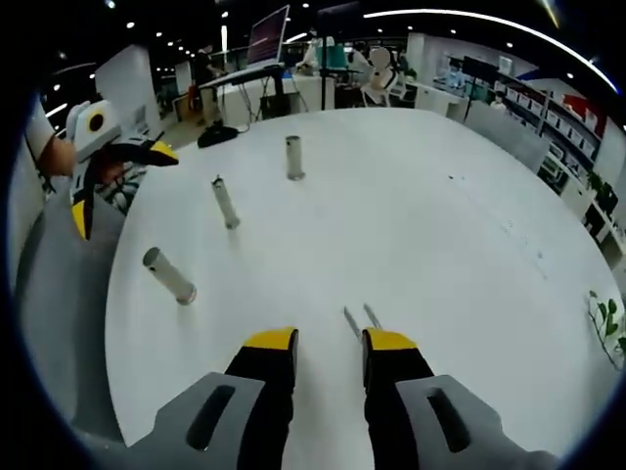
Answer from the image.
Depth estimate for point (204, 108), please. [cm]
Looks like 261.1 cm.
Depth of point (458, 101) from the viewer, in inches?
I'd estimate 93.6 in.
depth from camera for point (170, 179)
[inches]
Its depth is about 12.8 in.
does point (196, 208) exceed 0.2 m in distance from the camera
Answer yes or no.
yes
